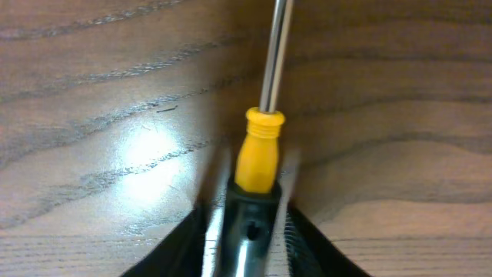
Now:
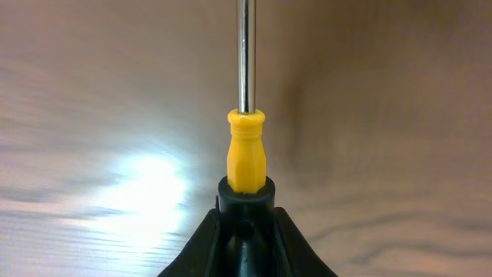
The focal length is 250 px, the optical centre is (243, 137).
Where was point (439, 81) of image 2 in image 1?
out of view
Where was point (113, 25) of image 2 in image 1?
out of view
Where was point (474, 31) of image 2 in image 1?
out of view
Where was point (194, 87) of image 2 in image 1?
out of view
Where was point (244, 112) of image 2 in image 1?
moved
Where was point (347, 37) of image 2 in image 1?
out of view
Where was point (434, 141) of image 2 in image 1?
out of view
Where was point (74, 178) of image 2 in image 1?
out of view
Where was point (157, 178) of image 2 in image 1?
out of view
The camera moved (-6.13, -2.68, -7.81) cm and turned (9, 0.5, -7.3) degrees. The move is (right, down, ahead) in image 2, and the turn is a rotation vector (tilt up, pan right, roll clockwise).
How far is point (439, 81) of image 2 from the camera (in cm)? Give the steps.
Same point in image 1: out of view, so can't triangulate
Depth by eye ~ 13.7 cm
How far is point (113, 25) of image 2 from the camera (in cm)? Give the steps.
Same point in image 1: out of view, so can't triangulate
Depth by eye ~ 13.7 cm
